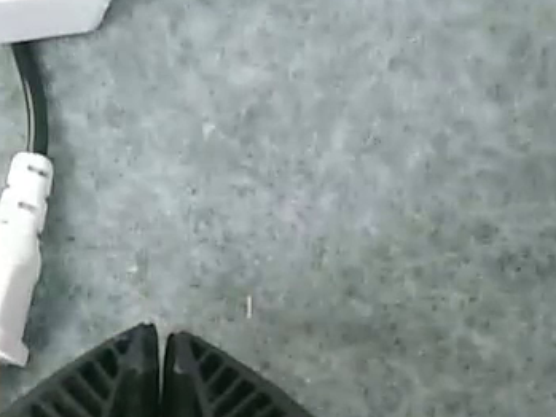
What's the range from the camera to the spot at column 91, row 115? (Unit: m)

~0.142m.

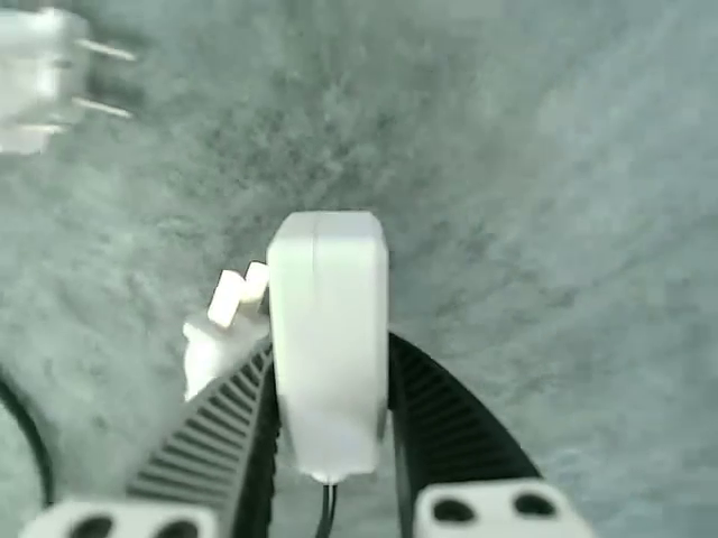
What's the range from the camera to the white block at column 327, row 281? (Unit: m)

~0.100m.

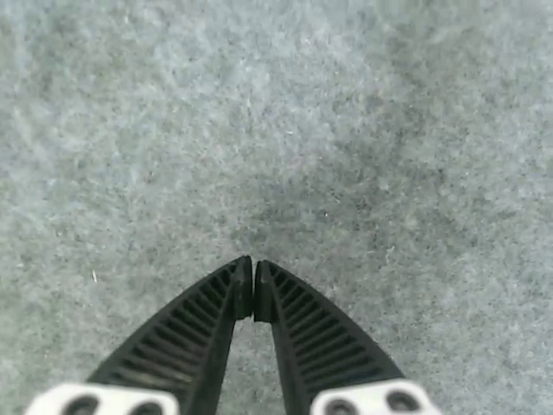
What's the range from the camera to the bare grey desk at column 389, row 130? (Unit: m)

~0.146m.

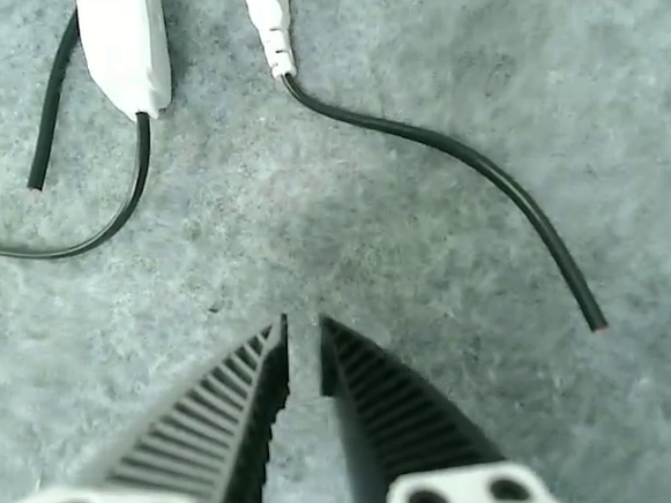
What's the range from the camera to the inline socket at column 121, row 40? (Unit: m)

~0.164m.

